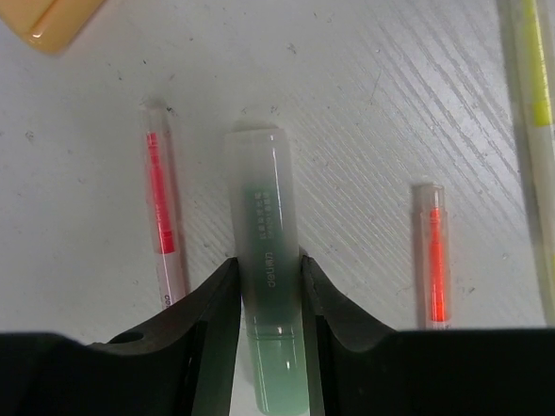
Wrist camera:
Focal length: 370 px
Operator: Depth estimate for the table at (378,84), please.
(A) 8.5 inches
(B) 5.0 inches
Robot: B
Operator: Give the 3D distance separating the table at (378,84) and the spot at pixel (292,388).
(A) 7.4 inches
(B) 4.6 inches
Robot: B
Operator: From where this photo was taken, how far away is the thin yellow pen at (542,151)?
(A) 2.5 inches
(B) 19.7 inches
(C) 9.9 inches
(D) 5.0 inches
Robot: D
